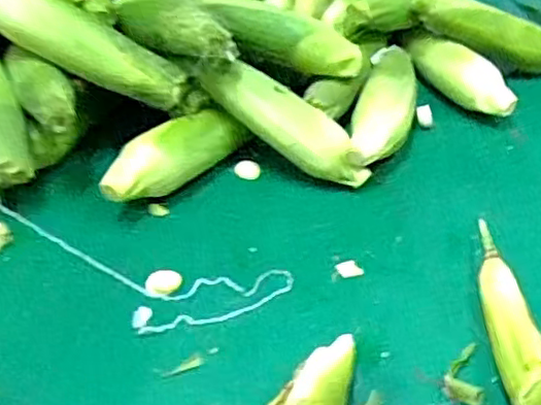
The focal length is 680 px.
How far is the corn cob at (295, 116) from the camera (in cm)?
68.0
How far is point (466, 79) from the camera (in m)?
0.766
